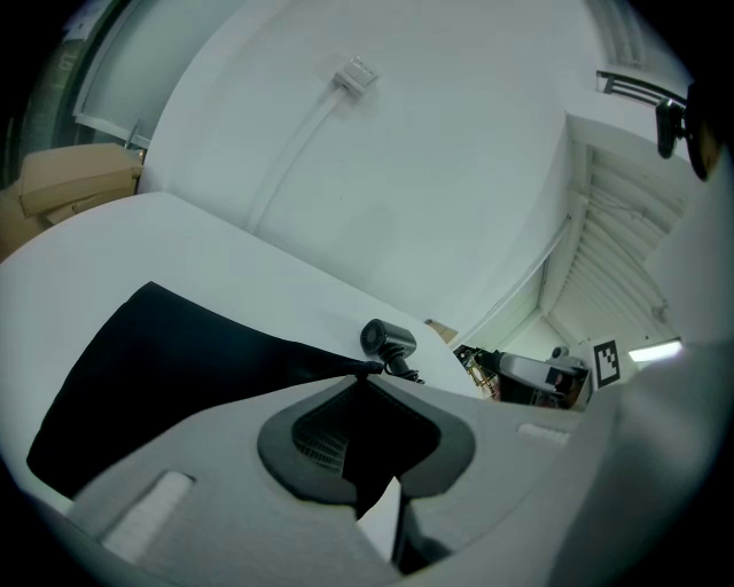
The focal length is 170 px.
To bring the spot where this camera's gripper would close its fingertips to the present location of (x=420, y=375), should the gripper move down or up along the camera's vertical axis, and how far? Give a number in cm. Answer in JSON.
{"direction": "down", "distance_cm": 16.9}

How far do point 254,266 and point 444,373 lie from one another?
62.4 cm

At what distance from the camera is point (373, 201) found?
512mm

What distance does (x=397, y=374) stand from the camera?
0.934 feet

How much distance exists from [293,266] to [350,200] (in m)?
0.261

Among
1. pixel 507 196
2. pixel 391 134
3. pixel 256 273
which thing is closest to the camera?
pixel 256 273

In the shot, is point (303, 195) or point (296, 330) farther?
point (303, 195)

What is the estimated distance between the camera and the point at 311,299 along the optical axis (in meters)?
0.383

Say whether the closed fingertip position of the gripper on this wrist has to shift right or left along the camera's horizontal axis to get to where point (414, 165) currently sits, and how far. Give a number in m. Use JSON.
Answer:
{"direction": "right", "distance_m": 0.150}

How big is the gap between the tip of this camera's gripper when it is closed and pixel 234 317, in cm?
22.7

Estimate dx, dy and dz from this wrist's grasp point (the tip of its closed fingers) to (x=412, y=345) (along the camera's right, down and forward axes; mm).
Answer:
(96, 68, 255)

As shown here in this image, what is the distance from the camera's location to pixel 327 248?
0.559 metres

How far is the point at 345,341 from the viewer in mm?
346

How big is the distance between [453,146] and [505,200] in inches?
18.25

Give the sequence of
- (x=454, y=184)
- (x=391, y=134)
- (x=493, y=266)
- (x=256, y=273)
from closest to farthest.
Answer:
(x=256, y=273), (x=391, y=134), (x=454, y=184), (x=493, y=266)

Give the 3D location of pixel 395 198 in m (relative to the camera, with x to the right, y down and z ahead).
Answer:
(0.098, -0.302, 0.527)

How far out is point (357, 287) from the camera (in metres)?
0.704

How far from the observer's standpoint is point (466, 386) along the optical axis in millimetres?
527

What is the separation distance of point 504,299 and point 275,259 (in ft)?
6.037

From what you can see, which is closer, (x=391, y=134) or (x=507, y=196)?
(x=391, y=134)

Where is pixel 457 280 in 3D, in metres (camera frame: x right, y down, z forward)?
(0.526, -0.059, 0.924)

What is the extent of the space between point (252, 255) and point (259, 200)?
0.173 m

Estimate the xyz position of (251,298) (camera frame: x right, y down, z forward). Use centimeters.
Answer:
(-19.4, 1.4, 26.6)

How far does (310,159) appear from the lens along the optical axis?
384 millimetres

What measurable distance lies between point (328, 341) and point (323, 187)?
0.411 m

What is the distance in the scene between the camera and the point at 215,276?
23.9 centimetres

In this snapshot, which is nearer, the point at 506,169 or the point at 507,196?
the point at 506,169
